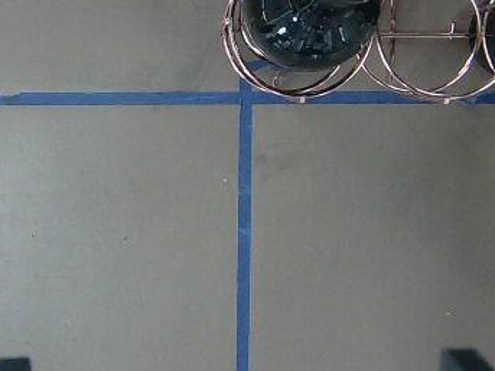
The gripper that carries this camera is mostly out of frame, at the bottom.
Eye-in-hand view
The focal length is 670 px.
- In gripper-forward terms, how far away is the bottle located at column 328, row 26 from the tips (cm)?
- about 17.4 cm
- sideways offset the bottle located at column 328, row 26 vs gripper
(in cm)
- right: 5.9 cm
